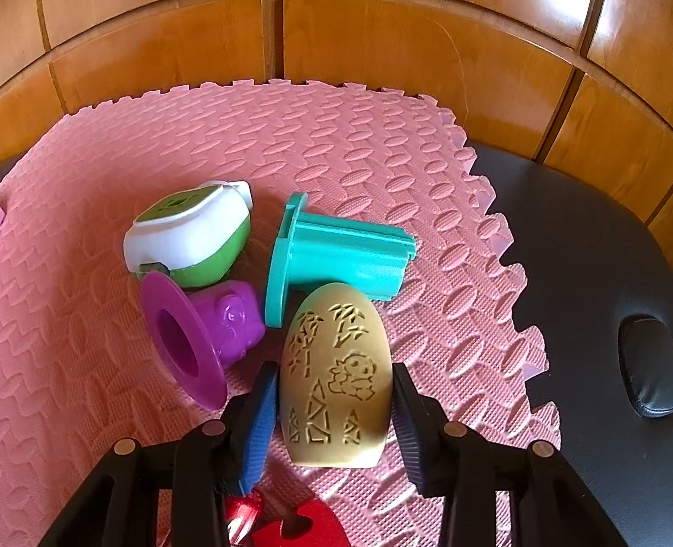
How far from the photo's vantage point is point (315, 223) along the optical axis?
0.421 ft

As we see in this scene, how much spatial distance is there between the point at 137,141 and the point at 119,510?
301mm

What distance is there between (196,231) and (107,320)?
0.274ft

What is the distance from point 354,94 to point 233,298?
289 millimetres

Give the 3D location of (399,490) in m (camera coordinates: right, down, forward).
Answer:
(0.026, 0.087, 0.099)

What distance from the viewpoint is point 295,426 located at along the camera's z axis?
0.10 metres

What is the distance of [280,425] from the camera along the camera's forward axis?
11.2cm

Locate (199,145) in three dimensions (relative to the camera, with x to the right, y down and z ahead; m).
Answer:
(-0.114, -0.108, 0.223)

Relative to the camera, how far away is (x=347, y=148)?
0.23 m

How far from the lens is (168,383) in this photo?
11.7 cm

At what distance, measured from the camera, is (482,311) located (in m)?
0.15

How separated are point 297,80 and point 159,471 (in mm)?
393

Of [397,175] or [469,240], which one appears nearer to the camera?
[469,240]

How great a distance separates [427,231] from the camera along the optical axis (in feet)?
0.60

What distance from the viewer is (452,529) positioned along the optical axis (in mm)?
41

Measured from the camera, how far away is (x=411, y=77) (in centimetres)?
30.9

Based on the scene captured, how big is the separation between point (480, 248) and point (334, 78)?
0.912 feet

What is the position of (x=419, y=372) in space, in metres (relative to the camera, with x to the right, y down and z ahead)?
(0.038, 0.045, 0.131)

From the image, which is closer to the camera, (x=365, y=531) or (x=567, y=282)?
(x=365, y=531)

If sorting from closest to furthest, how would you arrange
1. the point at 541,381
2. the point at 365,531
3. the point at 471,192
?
the point at 365,531 < the point at 541,381 < the point at 471,192

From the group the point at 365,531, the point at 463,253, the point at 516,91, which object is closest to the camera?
the point at 365,531

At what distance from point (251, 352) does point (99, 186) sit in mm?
203
